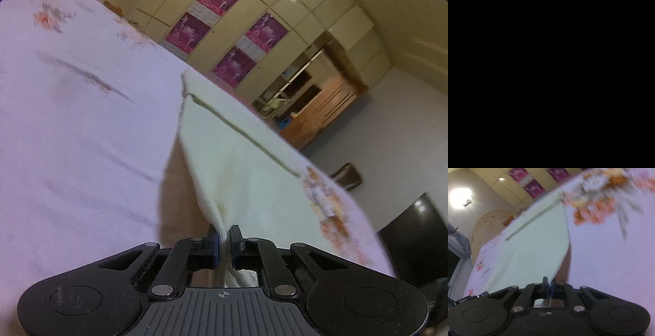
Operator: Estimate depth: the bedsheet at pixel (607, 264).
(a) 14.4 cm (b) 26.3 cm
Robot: (a)
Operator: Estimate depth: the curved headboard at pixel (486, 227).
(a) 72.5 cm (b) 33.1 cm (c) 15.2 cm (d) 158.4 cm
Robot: (d)
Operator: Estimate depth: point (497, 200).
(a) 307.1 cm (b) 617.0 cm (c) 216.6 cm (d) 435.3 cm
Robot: (c)
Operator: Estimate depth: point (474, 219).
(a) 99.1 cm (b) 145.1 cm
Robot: (b)
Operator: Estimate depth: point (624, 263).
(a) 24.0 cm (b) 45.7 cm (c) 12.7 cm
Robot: (c)
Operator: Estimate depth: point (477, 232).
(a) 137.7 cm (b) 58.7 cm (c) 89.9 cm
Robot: (a)
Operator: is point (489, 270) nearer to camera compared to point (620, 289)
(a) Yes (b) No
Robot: (b)
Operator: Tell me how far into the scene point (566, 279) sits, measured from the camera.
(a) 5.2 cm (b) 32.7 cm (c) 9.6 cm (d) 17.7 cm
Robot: (d)
